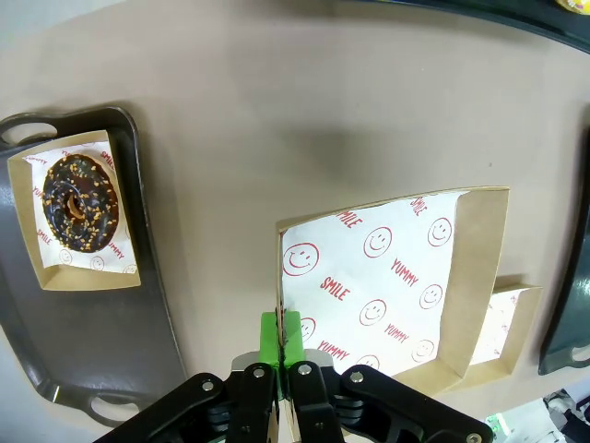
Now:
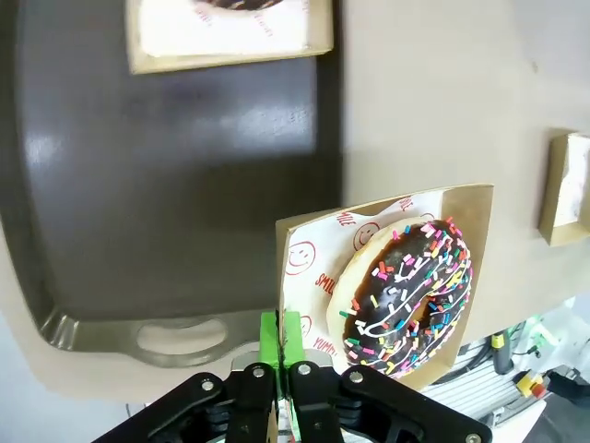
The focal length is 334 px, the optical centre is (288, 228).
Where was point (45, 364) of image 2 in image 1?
[44, 402]
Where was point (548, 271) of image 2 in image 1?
[457, 399]
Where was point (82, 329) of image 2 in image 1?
[61, 391]
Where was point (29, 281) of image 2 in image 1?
[28, 361]
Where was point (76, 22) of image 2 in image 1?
[17, 226]
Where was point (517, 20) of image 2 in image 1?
[410, 172]
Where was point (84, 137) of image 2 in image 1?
[40, 298]
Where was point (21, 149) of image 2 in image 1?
[10, 294]
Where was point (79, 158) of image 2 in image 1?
[40, 308]
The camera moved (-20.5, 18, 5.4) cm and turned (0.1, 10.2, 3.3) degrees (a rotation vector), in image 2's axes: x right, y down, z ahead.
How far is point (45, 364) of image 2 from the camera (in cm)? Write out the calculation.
Same point in image 1: (44, 402)
Lens distortion: too large to triangulate
Depth ~ 28.1 cm
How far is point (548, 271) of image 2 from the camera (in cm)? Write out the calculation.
Same point in image 1: (457, 399)
Lens distortion: too large to triangulate
Depth ~ 40.1 cm
